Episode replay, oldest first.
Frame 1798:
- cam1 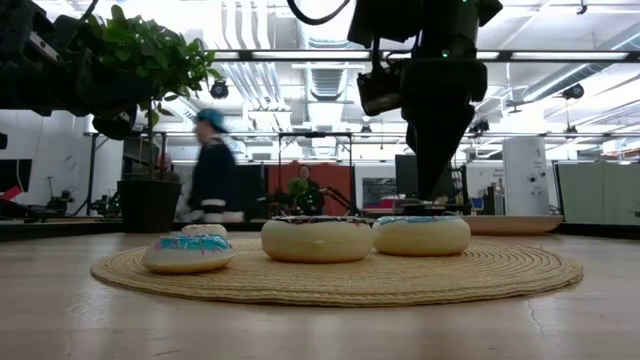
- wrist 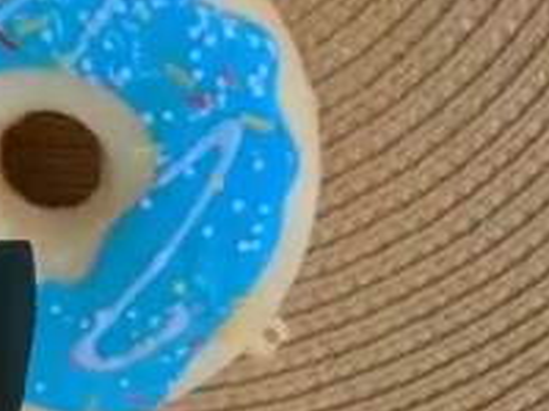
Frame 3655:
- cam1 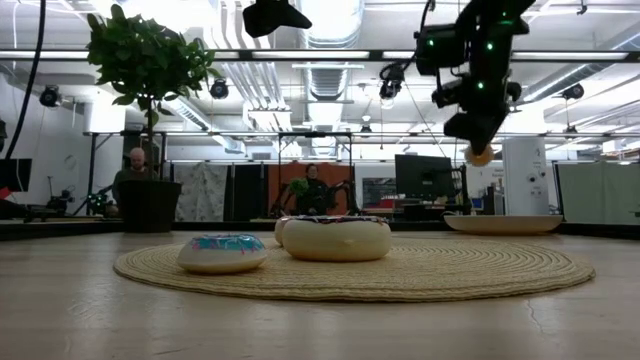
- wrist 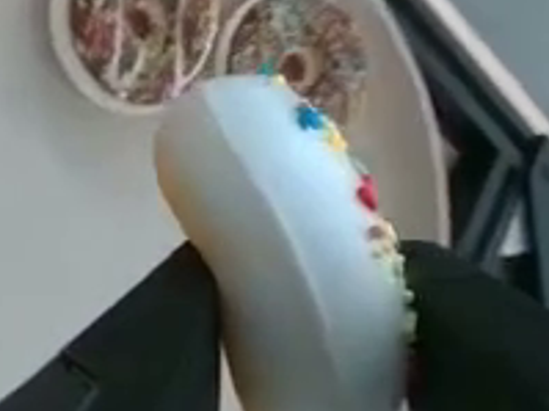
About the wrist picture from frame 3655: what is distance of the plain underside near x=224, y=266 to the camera 96 mm
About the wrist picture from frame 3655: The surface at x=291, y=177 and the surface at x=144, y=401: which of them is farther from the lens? the surface at x=291, y=177
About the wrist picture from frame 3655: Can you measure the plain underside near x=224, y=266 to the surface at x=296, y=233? 9 mm
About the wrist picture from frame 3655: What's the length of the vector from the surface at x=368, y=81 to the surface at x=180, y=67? 68 mm
